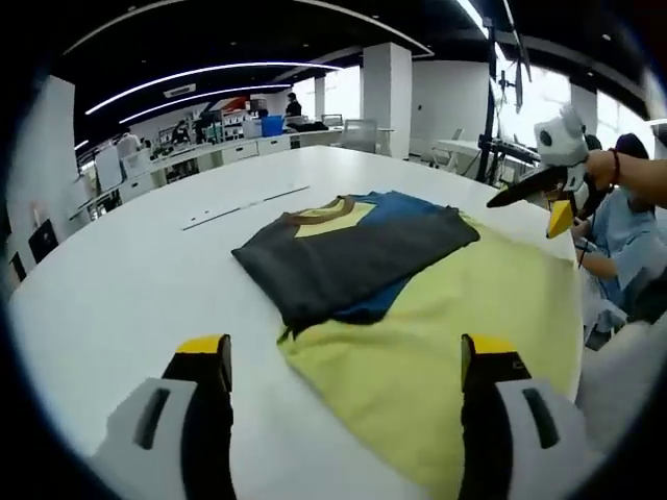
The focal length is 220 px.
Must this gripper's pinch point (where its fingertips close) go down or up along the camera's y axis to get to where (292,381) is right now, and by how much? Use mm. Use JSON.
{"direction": "down", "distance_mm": 44}

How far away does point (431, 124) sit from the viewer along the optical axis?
4.183 m

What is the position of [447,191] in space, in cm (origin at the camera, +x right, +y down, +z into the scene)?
(24.7, -13.1, 47.1)

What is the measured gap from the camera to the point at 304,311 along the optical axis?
173 mm

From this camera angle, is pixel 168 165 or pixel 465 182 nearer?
pixel 465 182

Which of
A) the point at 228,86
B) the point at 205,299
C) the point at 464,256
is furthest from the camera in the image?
the point at 228,86

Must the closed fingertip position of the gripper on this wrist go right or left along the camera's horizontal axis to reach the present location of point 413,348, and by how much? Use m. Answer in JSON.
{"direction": "right", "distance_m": 0.056}

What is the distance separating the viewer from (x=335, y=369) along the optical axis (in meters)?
0.136

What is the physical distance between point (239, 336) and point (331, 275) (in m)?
0.107

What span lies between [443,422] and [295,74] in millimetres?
7563

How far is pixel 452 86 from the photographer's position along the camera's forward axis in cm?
341.4

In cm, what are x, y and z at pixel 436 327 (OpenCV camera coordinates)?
(7.8, 6.8, 16.5)

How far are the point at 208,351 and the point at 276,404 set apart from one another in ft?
0.231

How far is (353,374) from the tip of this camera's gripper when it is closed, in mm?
40

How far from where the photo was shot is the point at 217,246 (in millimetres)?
276

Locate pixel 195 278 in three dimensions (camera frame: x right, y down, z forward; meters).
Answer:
(-0.177, 0.039, 0.218)

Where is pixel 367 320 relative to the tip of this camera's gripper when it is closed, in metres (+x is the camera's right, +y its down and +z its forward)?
(0.022, 0.010, 0.050)

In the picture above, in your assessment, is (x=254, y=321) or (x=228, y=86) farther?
(x=228, y=86)

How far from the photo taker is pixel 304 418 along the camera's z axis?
0.106 meters

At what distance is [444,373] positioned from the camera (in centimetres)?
12.8

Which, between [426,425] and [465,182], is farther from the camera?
[465,182]

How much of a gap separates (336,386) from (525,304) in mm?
210

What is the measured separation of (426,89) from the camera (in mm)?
3857

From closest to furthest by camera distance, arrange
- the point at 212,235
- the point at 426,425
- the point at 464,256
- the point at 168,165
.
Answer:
1. the point at 426,425
2. the point at 464,256
3. the point at 212,235
4. the point at 168,165

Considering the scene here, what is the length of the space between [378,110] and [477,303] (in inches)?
182.49

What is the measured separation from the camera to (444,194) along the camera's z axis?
1.479 ft

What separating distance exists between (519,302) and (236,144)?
2.471m
